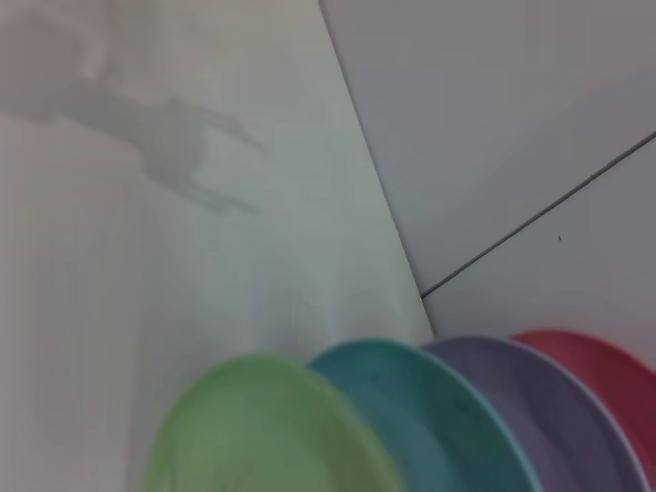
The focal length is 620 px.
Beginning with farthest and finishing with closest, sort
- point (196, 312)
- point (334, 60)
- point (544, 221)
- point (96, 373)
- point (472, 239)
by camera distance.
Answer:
1. point (334, 60)
2. point (472, 239)
3. point (544, 221)
4. point (196, 312)
5. point (96, 373)

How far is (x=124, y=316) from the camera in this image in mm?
389

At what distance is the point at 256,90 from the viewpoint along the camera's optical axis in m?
0.576

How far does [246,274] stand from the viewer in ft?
1.509

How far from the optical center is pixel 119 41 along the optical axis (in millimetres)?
506

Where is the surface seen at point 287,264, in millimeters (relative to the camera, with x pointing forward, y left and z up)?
(488, 37, -14)

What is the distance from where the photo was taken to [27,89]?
43.2 centimetres

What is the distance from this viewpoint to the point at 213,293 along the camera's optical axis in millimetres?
434

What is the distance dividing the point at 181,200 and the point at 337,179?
16.8cm

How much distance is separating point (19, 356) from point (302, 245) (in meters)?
0.229

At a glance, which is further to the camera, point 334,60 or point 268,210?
point 334,60

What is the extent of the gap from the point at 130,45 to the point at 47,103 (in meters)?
0.104

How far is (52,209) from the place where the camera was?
0.397m

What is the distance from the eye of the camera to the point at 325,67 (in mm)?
661

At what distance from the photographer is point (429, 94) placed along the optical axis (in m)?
0.568

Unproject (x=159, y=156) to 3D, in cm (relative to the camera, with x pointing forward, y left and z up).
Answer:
(46.9, 13.2, 6.9)

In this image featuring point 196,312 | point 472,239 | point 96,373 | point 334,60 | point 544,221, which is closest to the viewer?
point 96,373

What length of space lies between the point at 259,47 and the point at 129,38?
0.138 metres

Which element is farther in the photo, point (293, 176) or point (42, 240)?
point (293, 176)

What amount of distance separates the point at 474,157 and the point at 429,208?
2.51 inches

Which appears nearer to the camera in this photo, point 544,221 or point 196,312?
point 196,312

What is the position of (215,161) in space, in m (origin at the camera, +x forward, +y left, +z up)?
(0.500, 0.096, 0.069)

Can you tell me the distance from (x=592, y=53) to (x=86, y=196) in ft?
1.189
